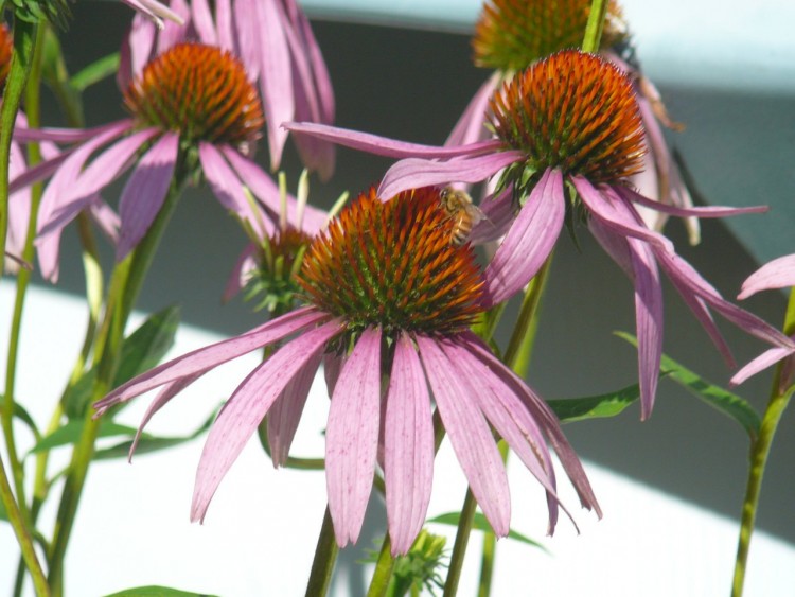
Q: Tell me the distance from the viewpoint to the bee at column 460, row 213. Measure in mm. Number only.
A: 326
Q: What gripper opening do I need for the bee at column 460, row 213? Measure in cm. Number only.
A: 0.7
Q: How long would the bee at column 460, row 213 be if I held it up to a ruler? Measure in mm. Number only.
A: 12
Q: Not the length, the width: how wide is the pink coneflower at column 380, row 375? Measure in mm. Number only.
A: 88
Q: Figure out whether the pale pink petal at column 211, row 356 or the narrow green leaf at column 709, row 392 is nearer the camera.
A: pale pink petal
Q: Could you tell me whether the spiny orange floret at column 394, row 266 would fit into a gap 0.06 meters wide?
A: yes
